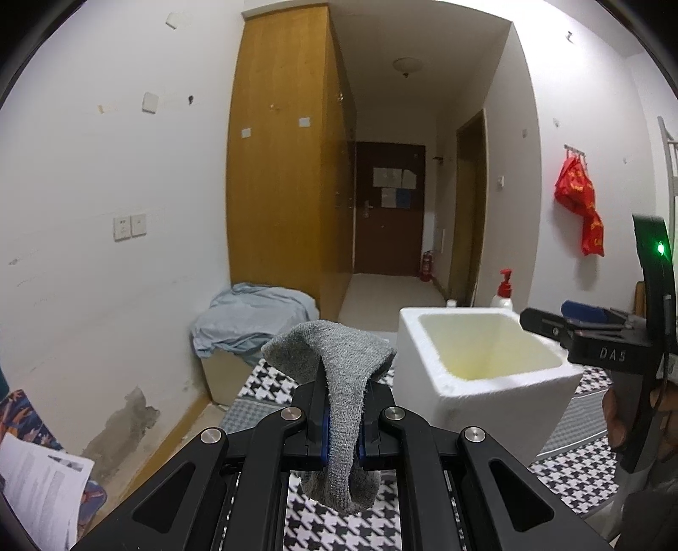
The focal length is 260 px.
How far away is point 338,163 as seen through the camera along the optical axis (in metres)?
1.96

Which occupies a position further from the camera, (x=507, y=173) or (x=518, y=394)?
(x=507, y=173)

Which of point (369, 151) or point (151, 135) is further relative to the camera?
point (369, 151)

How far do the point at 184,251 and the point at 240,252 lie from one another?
1.499 ft

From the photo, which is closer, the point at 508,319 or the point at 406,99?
the point at 508,319

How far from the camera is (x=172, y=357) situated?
1.02 metres

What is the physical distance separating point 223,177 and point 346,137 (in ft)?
5.10

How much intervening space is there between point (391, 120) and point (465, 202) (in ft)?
6.24

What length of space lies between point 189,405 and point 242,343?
1.663 feet

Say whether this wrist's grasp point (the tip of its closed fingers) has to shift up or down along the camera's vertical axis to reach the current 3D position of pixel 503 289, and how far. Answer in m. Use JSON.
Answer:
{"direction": "up", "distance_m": 0.045}

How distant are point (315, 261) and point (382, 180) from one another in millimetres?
2733

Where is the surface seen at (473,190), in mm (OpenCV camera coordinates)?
(1463, -1151, 2439)

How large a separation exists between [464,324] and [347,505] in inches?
11.72

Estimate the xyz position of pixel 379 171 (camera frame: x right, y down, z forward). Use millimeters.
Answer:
(572, -1851, 3585)

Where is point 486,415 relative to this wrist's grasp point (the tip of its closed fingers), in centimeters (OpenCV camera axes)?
(11.9, 6.4, 4.3)

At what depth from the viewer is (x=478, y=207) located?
217.6 cm

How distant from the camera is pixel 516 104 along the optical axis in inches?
43.20

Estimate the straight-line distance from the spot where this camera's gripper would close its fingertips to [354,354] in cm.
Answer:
3.8

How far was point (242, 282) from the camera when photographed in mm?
1592

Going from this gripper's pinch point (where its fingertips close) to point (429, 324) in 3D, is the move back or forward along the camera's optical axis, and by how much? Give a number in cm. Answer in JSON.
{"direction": "forward", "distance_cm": 18.8}

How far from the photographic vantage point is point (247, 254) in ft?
5.00

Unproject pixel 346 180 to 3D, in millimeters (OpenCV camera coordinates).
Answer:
(64, -1238, 2637)

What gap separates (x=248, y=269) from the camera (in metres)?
1.56

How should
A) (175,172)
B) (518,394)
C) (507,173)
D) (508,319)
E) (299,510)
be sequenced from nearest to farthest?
(518,394) → (299,510) → (508,319) → (175,172) → (507,173)

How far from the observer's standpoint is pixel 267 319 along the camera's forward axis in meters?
1.23

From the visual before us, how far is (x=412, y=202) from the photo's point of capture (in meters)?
3.67

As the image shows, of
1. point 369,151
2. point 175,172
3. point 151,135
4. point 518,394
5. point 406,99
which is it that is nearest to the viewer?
point 518,394
